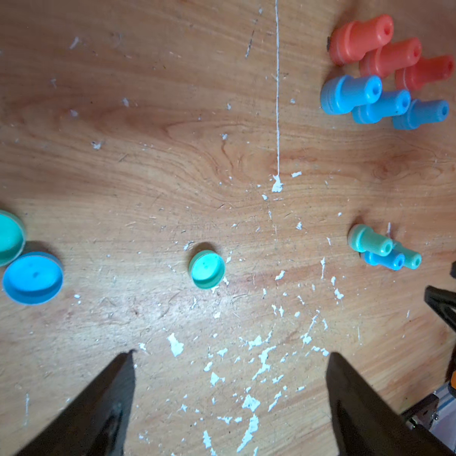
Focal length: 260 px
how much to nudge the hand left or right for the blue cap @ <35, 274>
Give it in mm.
About 106 mm to the left, I think.

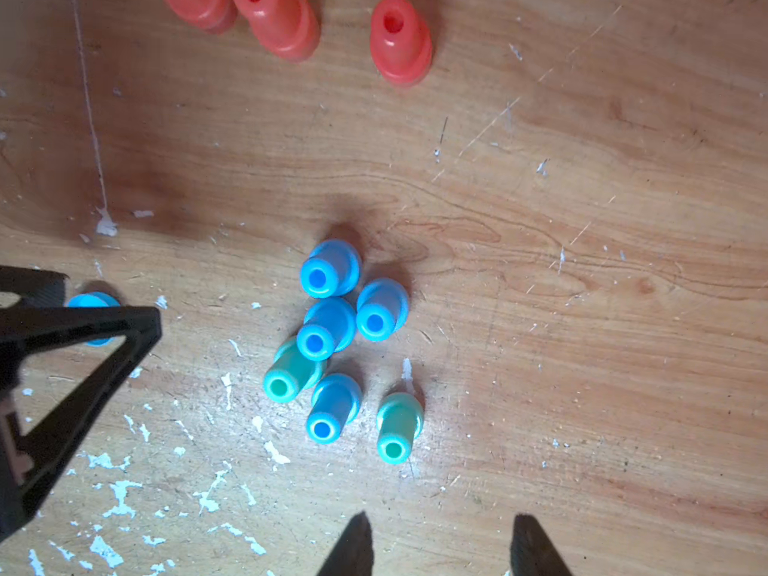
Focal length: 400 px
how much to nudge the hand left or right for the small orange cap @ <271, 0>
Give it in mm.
About 65 mm to the left, I think.

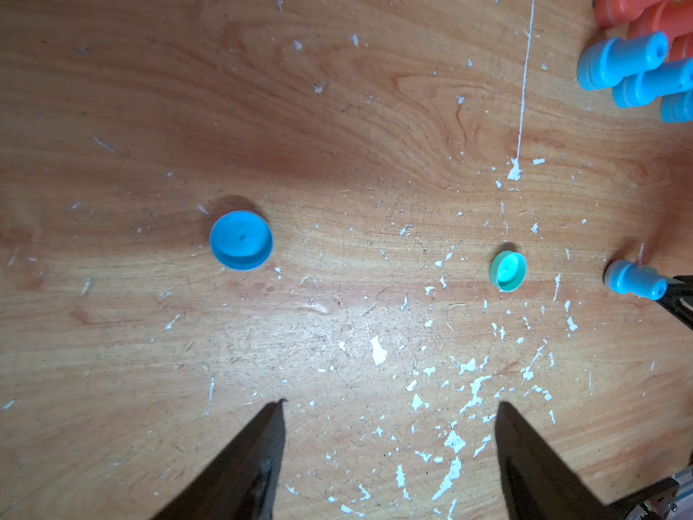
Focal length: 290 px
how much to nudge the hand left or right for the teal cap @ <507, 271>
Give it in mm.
About 86 mm to the right, I think.

